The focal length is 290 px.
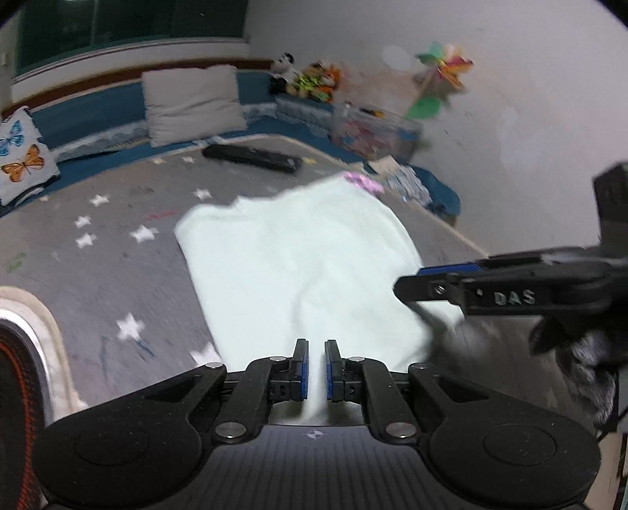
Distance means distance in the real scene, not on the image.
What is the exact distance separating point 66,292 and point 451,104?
1.58 metres

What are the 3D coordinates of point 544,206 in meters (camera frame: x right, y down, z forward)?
(1.054, -0.318, 1.010)

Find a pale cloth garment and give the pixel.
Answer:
(298, 255)

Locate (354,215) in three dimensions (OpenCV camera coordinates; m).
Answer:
(0.034, -0.055, 0.263)

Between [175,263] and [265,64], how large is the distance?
231.8 centimetres

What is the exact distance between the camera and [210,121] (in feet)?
4.65

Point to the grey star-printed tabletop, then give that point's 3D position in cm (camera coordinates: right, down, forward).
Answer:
[118,251], at (-19.4, -2.3, 23.6)

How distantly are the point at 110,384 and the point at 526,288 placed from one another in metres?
0.24

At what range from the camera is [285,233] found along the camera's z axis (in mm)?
252

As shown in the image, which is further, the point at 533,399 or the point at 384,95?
the point at 384,95

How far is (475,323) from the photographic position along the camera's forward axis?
246mm

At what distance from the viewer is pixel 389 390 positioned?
0.08 m

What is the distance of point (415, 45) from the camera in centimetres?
112.3

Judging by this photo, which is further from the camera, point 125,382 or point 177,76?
point 177,76

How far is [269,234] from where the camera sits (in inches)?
9.82

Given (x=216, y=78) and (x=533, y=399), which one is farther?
(x=216, y=78)

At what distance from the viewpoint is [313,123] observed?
1608 millimetres

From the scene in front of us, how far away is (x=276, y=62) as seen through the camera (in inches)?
67.54

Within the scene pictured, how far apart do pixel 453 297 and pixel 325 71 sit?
6.397 feet
